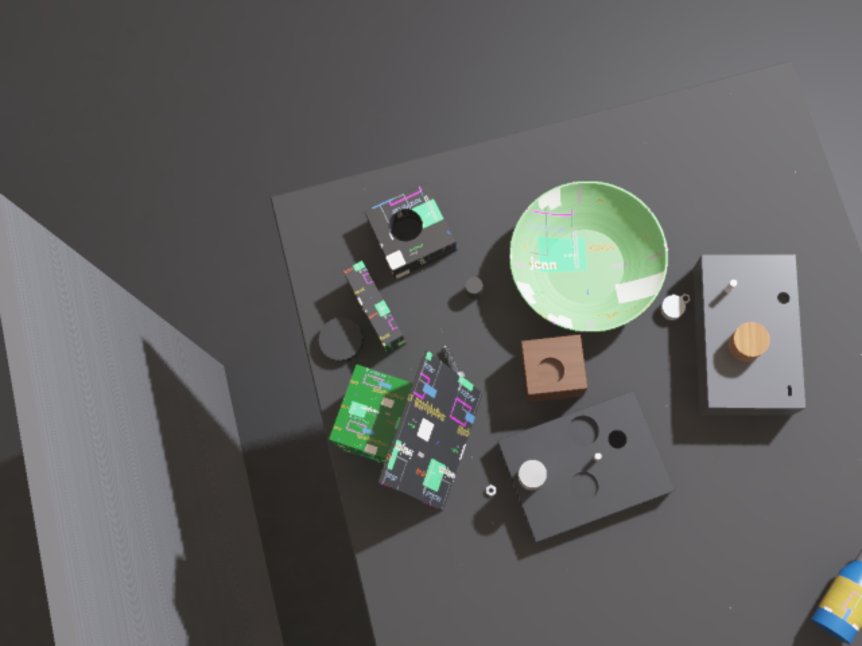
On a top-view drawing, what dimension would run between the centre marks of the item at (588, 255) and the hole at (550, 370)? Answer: 13.5cm
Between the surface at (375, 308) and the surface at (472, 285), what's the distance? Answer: 11.1cm
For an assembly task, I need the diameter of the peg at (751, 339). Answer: 3.6cm
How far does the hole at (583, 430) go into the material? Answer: 0.7cm
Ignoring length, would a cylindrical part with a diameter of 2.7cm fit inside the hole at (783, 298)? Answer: nope
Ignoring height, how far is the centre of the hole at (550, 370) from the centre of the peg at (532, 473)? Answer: 11.1cm
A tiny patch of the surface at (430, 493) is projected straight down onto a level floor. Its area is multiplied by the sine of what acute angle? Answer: 21 degrees
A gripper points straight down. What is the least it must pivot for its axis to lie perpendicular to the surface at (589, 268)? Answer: 0 degrees
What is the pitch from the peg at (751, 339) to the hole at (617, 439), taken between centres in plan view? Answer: 16.6cm
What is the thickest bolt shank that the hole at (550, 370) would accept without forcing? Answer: 2.9cm
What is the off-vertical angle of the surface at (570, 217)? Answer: 47 degrees
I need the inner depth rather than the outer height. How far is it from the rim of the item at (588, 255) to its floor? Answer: 4.3cm
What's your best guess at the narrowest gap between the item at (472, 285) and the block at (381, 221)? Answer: 4.2cm
